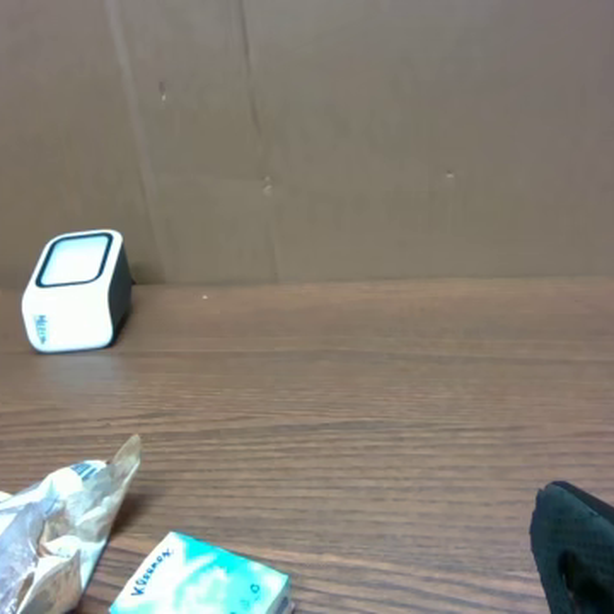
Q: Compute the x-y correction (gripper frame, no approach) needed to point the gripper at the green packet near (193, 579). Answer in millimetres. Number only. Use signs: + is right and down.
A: -37, 159
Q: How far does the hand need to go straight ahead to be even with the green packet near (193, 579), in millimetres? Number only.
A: 114
